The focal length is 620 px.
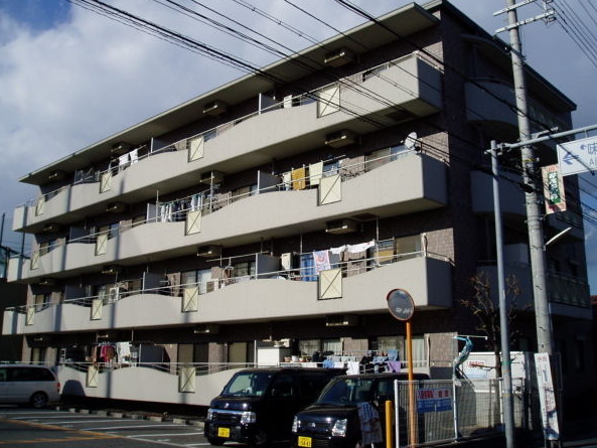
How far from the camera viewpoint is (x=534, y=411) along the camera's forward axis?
1512cm

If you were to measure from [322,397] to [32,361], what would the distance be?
1069 inches

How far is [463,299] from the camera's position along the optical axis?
18505 mm

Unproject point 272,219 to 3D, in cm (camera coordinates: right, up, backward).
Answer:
(-92, 14, -2180)

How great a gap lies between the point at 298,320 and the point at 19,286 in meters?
24.4

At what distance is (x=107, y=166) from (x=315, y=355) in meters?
19.0

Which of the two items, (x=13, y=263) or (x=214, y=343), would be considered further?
(x=13, y=263)

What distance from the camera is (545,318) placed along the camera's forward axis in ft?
48.4

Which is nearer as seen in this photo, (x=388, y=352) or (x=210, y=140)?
(x=388, y=352)

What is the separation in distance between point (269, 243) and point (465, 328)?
8.35 metres

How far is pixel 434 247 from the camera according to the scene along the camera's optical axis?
19058 mm

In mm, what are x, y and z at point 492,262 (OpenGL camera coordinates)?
(6156, -1212, -19557)

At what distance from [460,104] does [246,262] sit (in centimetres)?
1009

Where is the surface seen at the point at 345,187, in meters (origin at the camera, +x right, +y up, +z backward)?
(1.52, 1.17, -19.83)

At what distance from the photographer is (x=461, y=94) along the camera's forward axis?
20845 millimetres

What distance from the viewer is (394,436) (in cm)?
1182

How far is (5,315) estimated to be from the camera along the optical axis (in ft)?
117

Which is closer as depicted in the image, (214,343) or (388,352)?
(388,352)

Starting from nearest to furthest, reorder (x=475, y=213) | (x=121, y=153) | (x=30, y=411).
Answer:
(x=475, y=213) < (x=30, y=411) < (x=121, y=153)

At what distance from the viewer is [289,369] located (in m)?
15.4

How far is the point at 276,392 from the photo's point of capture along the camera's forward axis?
14.7 m

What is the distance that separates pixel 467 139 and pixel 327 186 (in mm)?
4954

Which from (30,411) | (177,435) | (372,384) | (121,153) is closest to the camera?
(372,384)
